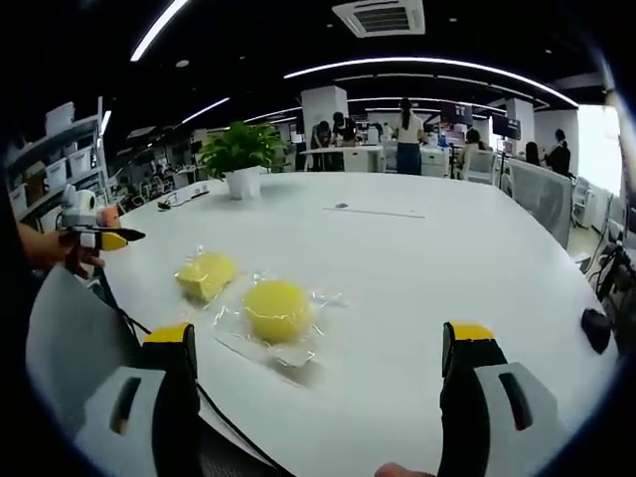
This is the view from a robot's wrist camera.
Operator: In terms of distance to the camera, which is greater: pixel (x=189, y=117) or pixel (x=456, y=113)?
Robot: pixel (x=189, y=117)
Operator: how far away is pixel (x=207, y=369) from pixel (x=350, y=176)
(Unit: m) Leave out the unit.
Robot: 1.01
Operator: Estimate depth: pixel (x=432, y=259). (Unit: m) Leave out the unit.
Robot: 0.34
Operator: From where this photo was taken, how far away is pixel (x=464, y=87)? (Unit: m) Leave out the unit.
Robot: 3.45
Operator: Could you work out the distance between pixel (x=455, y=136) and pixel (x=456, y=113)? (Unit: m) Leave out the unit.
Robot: 0.37
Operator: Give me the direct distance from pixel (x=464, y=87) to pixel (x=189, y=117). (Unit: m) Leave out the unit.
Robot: 7.68
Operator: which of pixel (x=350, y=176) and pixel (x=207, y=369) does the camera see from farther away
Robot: pixel (x=350, y=176)
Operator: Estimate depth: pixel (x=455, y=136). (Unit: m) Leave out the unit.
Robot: 2.43
